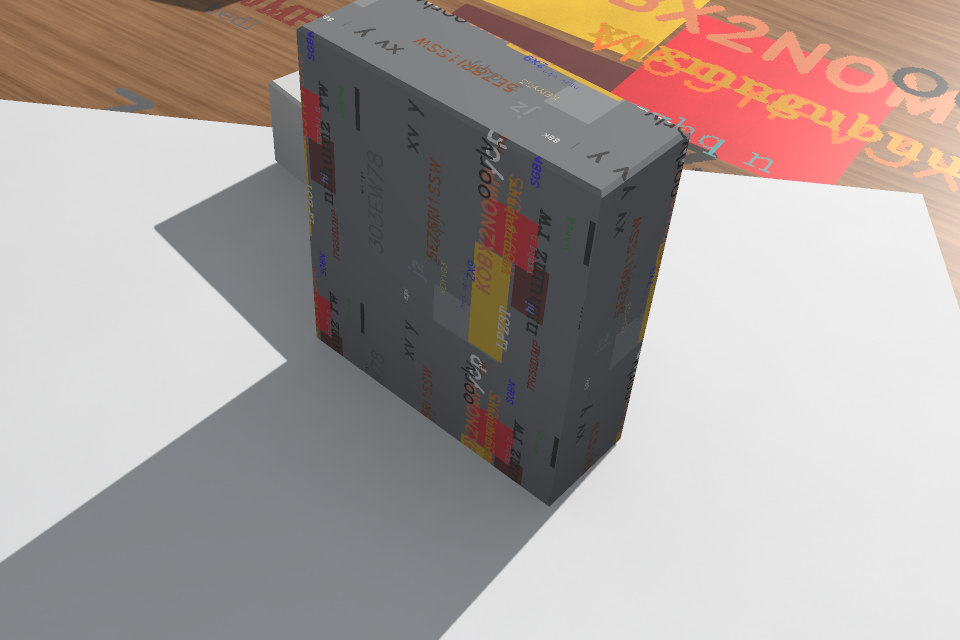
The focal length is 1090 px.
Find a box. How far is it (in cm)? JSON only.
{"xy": [482, 231], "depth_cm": 19.8}
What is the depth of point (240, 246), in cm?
28.6
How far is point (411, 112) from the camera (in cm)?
19.5
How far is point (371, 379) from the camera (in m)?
0.255
